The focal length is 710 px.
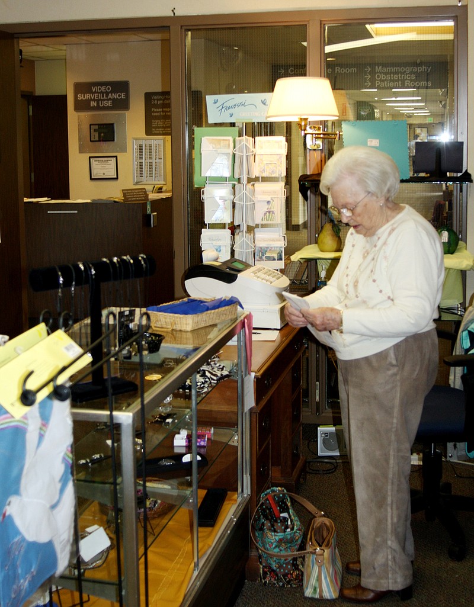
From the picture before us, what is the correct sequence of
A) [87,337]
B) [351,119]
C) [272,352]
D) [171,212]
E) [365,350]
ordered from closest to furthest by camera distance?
[87,337] → [365,350] → [272,352] → [351,119] → [171,212]

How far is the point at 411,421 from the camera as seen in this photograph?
7.68 ft

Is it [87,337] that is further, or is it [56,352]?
[87,337]

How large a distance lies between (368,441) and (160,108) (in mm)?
5712

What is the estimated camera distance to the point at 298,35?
397cm

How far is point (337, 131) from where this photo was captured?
3973mm

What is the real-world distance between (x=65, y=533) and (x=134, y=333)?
0.67m

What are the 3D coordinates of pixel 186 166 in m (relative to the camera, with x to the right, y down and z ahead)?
(-0.29, -0.79, 4.10)

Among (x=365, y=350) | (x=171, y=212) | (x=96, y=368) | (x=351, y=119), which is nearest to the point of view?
(x=96, y=368)

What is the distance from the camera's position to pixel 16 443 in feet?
3.54

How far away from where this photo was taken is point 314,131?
12.5 ft

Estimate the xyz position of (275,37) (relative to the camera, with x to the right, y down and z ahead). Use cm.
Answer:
(21, -149, 398)

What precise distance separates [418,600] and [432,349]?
0.92m

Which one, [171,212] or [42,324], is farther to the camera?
[171,212]

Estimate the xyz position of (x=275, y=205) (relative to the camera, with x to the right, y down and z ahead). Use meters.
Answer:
(0.21, -0.54, 3.91)

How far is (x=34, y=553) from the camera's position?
1.12 m

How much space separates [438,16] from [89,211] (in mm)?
2740

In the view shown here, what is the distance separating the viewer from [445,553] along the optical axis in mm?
2838

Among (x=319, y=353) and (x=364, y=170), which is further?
(x=319, y=353)

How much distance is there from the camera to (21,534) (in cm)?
110

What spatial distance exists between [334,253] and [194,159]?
992 millimetres

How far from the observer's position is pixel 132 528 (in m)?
1.36

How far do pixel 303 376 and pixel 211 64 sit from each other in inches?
74.1
